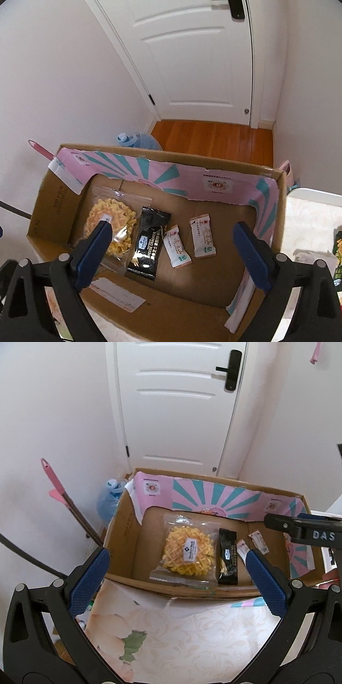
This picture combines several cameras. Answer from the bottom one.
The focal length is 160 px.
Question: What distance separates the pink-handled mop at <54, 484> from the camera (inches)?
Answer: 13.2

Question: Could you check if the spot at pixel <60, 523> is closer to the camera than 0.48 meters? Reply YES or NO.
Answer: NO

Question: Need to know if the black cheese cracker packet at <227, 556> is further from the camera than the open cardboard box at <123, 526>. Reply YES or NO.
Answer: YES

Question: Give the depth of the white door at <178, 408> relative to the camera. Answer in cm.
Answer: 88.5

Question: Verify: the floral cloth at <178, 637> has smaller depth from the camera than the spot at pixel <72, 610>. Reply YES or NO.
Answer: NO

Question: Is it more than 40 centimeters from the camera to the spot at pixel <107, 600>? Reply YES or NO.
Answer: NO

